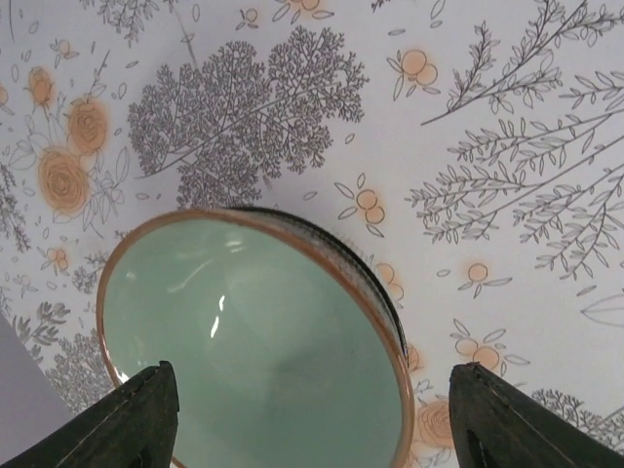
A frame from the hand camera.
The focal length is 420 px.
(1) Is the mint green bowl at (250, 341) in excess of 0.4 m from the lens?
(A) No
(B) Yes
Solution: (A) No
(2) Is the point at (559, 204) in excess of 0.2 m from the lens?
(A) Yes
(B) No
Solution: (B) No
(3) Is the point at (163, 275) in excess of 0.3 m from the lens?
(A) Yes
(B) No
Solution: (B) No
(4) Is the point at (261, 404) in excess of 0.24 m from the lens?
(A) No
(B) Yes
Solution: (A) No
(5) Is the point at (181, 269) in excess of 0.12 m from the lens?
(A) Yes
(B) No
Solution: (A) Yes
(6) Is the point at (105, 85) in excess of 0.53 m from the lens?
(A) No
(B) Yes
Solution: (A) No
